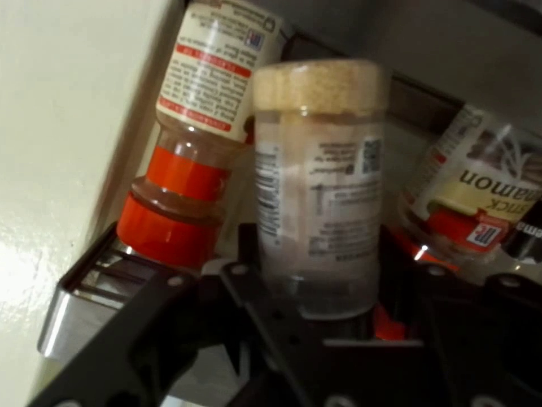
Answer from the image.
Seen from the camera, the spice bottle @ <320, 98> lies at a depth of 0.116 m.
At its longest, the spice bottle @ <320, 98> measures roughly 0.078 m.
The spice bottle @ <320, 98> is approximately 0.039 m in width.
